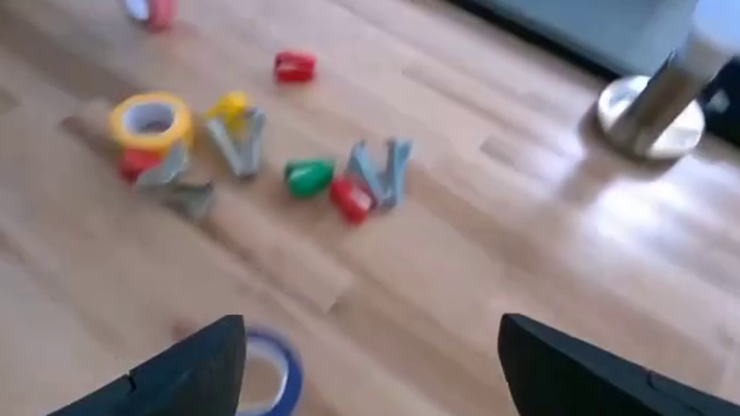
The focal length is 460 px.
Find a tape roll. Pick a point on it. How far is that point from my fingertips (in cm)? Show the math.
Where the fingertips would meet: at (383, 329), depth ≈ 10.9 cm
Tape roll: at (152, 118), depth ≈ 38.4 cm
Forward = object depth − fingertip depth = 38.4 − 10.9 = 27.5 cm
Right of the fingertips ≈ -16.9 cm
Down from the fingertips ≈ -13.1 cm
Total distance = √(forward² + right² + down²) = √(27.5² + (-16.9)² + (-13.1)²) = 34.8 cm
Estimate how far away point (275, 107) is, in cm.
42.0
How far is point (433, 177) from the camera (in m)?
0.399
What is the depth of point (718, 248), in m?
0.399
